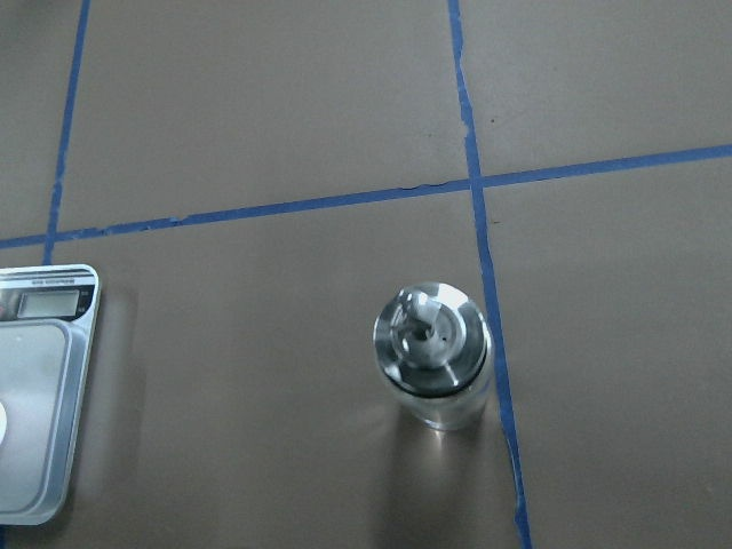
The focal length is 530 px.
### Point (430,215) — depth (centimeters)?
I'd say 43.9 cm.

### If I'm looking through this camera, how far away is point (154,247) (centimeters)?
Close to 47.3 cm.

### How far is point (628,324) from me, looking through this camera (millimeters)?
386 mm or so.

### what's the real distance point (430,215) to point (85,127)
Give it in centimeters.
~36.3 cm

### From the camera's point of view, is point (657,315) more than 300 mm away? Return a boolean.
true

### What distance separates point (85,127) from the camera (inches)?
20.9 in.

